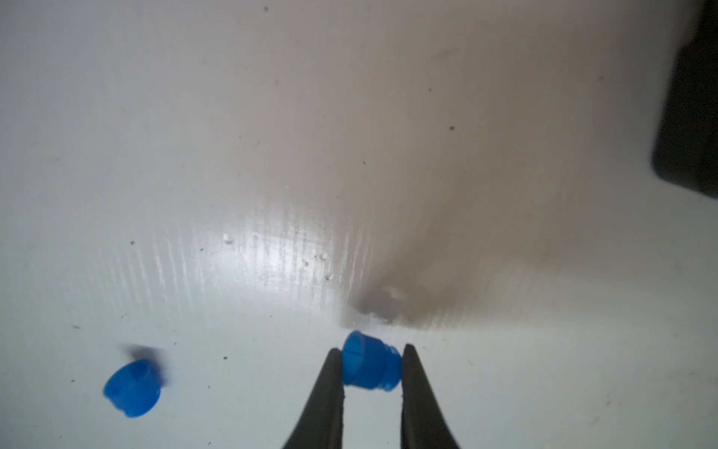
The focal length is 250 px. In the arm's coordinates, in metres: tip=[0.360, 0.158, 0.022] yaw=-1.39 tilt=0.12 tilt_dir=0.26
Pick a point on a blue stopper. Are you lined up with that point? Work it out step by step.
Blue stopper: pixel (370, 359)
Going straight down, the gripper lands at: (366, 363)
Gap right in the image ≈ 0.001 m
Gap up in the image ≈ 0.009 m
Image right, in the arm's axes = (cos(yaw), sin(yaw)) = (cos(-1.39), sin(-1.39)) = (0.180, -0.984)
Image up, in the arm's axes = (-sin(yaw), cos(yaw)) = (0.984, 0.180)
Move = gap right * image right + gap up * image up = 0.001 * (0.180, -0.984) + 0.009 * (0.984, 0.180) = (0.009, 0.001) m
Goal = tip + move = (0.360, 0.158) + (0.009, 0.001) = (0.369, 0.159) m
Distance to move = sqrt(0.009^2 + 0.001^2) = 0.009 m
Lined up (within 0.02 m)? 0.009 < 0.02, so yes
